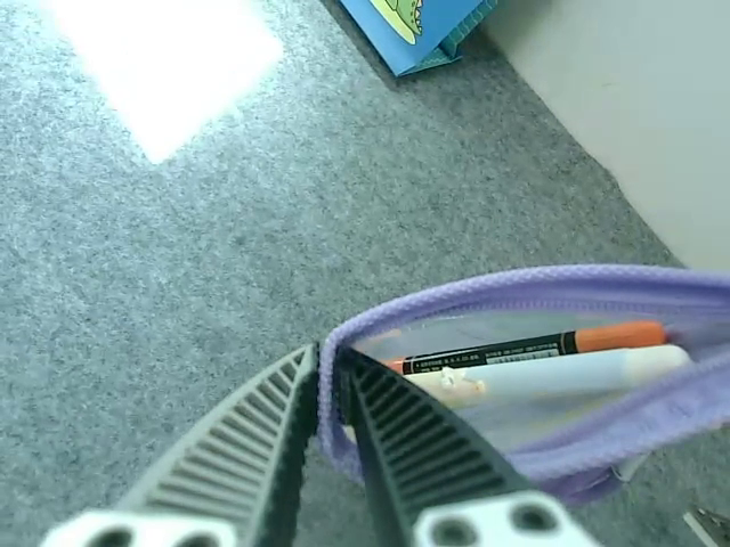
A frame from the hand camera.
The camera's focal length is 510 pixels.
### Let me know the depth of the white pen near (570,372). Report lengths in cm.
14.8 centimetres

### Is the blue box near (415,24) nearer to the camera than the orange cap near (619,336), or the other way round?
The orange cap

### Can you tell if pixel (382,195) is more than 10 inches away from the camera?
Yes

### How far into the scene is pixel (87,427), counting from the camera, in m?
0.254 metres

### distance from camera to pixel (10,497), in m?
0.232 metres

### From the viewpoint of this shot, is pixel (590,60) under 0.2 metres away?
No

